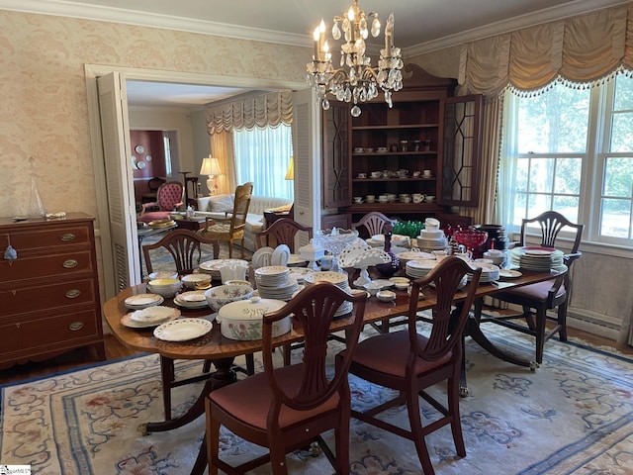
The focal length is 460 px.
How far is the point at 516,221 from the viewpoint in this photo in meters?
4.37

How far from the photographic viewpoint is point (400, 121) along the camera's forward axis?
5.00 metres

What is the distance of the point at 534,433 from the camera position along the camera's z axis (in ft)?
7.97

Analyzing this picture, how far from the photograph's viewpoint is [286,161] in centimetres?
766

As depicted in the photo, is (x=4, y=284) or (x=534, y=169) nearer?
(x=4, y=284)

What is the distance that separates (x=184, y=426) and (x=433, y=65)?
4.10 meters

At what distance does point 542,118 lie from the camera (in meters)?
4.08

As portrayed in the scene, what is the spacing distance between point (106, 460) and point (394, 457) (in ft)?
4.61

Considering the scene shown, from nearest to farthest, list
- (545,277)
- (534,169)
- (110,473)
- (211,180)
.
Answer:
(110,473)
(545,277)
(534,169)
(211,180)

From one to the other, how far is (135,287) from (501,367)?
2419 mm

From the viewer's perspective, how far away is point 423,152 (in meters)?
4.61

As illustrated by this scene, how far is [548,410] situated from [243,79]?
348 cm

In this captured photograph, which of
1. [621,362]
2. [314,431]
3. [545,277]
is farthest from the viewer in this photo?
[621,362]

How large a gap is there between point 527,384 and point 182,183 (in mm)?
9114

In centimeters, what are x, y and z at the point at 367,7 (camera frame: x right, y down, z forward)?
(39, -177, 358)

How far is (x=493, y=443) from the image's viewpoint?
235cm

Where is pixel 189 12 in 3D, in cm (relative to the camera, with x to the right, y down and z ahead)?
(-100, -177, 365)

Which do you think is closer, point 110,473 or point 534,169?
point 110,473

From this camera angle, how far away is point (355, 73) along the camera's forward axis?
103 inches

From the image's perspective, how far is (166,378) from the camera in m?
2.50

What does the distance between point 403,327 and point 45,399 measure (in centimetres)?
259

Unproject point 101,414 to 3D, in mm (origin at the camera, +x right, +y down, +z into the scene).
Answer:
(-1240, 1017, 2678)

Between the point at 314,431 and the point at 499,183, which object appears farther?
the point at 499,183
